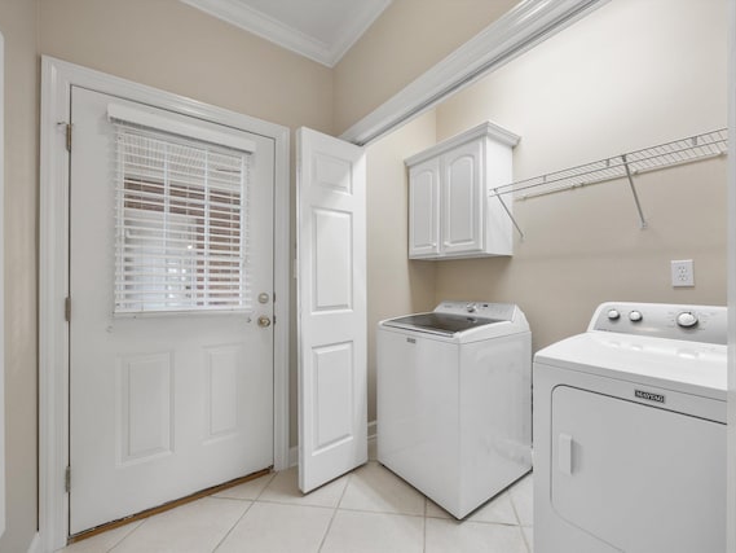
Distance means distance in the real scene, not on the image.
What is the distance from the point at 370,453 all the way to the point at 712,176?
2.44 meters

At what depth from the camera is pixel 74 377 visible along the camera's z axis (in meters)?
1.53

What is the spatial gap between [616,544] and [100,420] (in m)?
2.11

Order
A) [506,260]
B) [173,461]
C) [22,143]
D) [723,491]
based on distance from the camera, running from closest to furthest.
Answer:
[723,491] < [22,143] < [173,461] < [506,260]

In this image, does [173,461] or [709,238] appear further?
[173,461]

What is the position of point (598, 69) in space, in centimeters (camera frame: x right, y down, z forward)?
(128, -114, 173)

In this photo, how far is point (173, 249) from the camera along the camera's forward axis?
1.71 meters

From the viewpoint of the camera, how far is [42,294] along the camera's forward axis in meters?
1.45

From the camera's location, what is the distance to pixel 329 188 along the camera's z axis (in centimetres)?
192

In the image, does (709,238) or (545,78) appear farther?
(545,78)

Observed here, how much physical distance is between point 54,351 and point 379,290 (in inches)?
69.8

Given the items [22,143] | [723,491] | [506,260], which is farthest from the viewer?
[506,260]

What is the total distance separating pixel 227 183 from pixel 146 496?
166 centimetres

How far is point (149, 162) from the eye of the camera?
1.67 m

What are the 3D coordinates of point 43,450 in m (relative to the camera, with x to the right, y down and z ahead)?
(-1.37, 0.74, 1.46)

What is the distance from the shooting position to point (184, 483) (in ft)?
5.81

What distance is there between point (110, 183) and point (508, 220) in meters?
2.22

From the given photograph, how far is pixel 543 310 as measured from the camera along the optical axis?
199 cm

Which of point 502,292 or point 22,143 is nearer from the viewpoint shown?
point 22,143

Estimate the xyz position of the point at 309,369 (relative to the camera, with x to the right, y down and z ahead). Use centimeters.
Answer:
(-31, 51, 181)

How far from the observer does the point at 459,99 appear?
2.53 m

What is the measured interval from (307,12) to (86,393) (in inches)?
90.9

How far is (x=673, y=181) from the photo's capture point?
1481 millimetres
